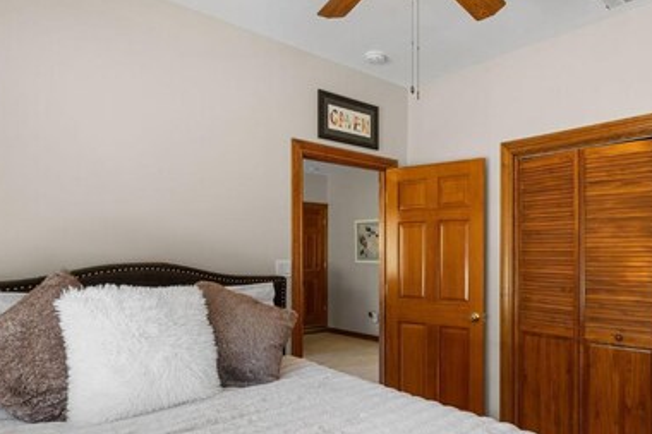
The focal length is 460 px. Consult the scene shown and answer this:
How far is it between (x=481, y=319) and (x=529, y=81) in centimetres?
164

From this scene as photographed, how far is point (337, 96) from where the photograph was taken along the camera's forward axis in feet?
11.1

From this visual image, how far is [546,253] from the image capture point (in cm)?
279

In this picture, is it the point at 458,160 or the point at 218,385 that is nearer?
the point at 218,385

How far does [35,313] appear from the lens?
173cm

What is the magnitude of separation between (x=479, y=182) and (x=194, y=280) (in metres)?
1.95

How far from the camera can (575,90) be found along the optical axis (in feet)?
8.96

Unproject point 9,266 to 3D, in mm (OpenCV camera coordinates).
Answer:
(-1371, 233, 2234)

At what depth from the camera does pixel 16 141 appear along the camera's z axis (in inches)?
90.8

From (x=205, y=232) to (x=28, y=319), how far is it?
117cm

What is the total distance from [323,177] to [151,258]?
5.13m

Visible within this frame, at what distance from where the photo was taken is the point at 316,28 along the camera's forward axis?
294 cm

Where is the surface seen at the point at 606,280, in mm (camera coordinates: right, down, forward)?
(1660, 372, 2467)

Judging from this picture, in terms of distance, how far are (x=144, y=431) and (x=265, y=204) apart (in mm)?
1751

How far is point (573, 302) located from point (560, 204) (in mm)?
622

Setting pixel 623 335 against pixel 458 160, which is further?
pixel 458 160

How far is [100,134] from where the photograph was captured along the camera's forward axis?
2.51 m

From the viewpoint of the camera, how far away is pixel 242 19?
291cm

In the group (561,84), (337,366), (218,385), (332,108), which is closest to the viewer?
(218,385)

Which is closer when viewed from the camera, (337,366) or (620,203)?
(620,203)

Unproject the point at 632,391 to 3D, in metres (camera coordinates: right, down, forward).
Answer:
(1.74, 0.99, 2.31)

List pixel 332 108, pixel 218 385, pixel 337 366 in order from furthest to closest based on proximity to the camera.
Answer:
pixel 337 366, pixel 332 108, pixel 218 385

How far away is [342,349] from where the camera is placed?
5.99 m
